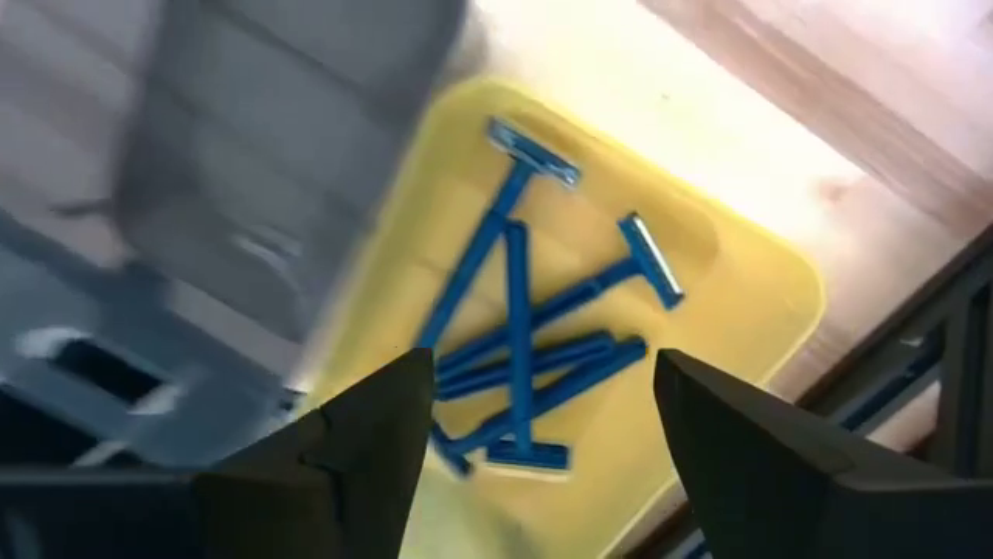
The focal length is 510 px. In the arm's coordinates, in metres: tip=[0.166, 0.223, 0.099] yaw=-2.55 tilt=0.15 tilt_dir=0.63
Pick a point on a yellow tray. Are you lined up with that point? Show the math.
Yellow tray: at (730, 295)
Spot straight below the gripper: (563, 231)
Gap right in the image ≈ 0.072 m
Gap up in the image ≈ -0.025 m
Image right, in the arm's axes = (cos(yaw), sin(yaw)) = (cos(-2.55), sin(-2.55)) = (-0.830, -0.558)
Image up, in the arm's axes = (-sin(yaw), cos(yaw)) = (0.558, -0.830)
Move = gap right · image right + gap up · image up = 0.072 · (-0.830, -0.558) + (-0.025) · (0.558, -0.830) = (-0.074, -0.019) m
Target = tip + move = (0.166, 0.223) + (-0.074, -0.019) = (0.092, 0.204) m
Length of the move = √((-0.074)² + (-0.019)²) = 0.076 m
Lined up (within 0.02 m)? 0.076 ≥ 0.02, so no
